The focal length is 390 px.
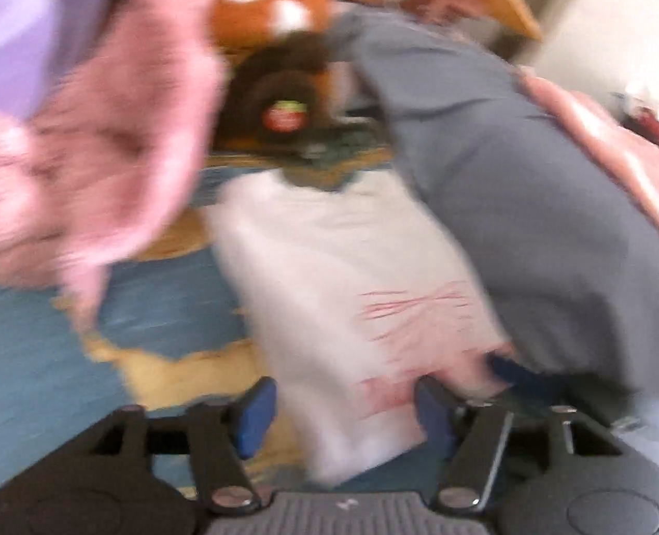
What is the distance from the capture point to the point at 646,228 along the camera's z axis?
0.221m

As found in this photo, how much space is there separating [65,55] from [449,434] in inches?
10.13

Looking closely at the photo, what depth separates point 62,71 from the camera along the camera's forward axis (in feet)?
0.519

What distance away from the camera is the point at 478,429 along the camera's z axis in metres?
0.078

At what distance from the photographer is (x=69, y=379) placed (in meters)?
0.151

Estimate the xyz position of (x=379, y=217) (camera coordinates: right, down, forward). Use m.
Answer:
(0.037, -0.038, 0.287)

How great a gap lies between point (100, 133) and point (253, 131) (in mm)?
153

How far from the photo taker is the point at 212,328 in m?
0.206

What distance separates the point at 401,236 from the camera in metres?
0.276

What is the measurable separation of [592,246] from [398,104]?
20.8 cm

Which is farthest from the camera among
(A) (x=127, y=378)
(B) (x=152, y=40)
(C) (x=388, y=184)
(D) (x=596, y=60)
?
(D) (x=596, y=60)

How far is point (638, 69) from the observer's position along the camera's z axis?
1.561ft

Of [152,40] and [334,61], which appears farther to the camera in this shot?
[334,61]

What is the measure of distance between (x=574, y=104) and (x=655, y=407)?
10.64 inches

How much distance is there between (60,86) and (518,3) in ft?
1.802

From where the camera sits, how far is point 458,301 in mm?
250

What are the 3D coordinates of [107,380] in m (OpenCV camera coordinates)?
(-0.110, 0.054, 0.160)

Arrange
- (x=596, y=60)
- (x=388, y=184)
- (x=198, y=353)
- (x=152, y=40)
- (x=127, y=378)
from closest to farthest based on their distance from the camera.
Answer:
(x=152, y=40), (x=127, y=378), (x=198, y=353), (x=388, y=184), (x=596, y=60)

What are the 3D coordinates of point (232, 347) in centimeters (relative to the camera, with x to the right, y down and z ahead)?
(-5.3, 4.3, 20.3)

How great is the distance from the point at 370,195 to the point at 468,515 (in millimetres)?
279

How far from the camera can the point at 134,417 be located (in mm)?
83

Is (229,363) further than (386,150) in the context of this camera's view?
No

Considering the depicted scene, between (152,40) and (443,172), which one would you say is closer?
(152,40)
